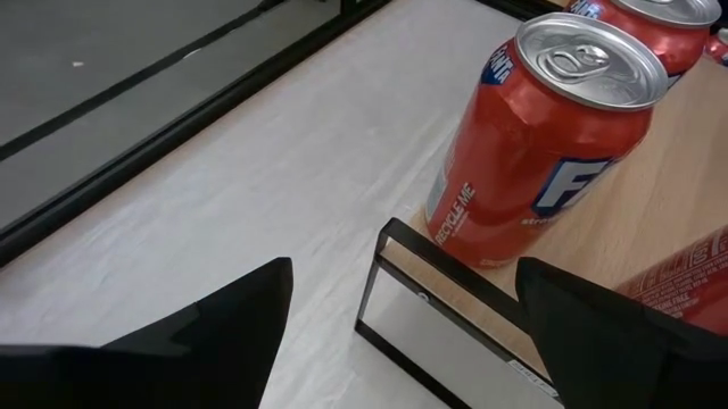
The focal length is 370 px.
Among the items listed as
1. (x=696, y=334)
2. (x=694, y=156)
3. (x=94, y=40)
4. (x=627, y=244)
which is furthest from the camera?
(x=94, y=40)

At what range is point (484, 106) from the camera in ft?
0.460

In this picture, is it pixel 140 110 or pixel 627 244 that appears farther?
pixel 140 110

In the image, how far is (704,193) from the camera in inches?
10.75

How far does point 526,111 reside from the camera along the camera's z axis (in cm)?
12.6

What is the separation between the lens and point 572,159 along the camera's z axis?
0.128 m

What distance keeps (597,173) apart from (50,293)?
41.9 cm

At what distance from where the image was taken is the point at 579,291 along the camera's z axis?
80 millimetres

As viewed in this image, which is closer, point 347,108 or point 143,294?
point 143,294

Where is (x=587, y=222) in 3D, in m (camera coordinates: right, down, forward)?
(0.148, 0.010, 0.246)

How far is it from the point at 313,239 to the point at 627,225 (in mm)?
266

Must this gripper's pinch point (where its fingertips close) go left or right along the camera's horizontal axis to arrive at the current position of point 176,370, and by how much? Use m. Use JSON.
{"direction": "left", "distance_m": 0.039}

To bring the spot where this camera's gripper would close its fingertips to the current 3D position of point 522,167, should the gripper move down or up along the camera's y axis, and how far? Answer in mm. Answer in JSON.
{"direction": "up", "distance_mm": 34}

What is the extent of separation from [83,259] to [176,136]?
0.160 metres

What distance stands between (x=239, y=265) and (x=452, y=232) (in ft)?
0.775

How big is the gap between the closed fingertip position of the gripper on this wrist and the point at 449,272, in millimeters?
75

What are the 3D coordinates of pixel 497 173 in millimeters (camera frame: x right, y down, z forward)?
(52, -14, 147)

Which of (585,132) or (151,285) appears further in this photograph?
(151,285)

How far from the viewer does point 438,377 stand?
0.315 meters

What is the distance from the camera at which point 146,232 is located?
36.2cm

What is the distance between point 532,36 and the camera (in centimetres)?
13.3

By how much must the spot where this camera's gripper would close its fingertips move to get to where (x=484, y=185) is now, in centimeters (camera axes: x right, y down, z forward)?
(3.9, -2.8, 4.7)

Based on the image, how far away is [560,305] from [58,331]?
15.15 inches

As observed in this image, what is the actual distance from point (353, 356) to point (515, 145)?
0.818 feet

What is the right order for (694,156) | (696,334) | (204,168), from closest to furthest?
(696,334), (694,156), (204,168)

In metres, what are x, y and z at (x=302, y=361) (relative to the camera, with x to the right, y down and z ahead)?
(-0.056, 0.131, 0.313)

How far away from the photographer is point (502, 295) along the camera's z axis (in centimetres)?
17.3
